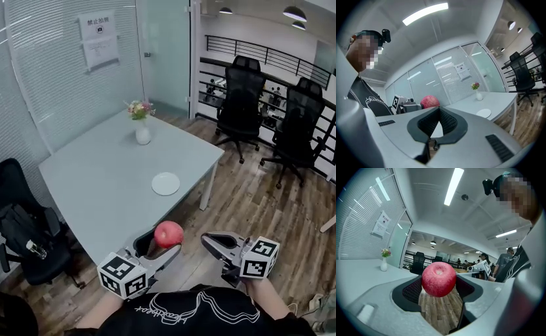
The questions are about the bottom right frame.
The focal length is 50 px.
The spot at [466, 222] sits 280.9 cm from the camera.
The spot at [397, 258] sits 157.2 cm from the camera.
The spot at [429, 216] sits 240.0 cm from the camera.
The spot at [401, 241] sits 167.3 cm from the camera.
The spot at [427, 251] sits 477.8 cm from the camera.
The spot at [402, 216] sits 118.4 cm from the camera.
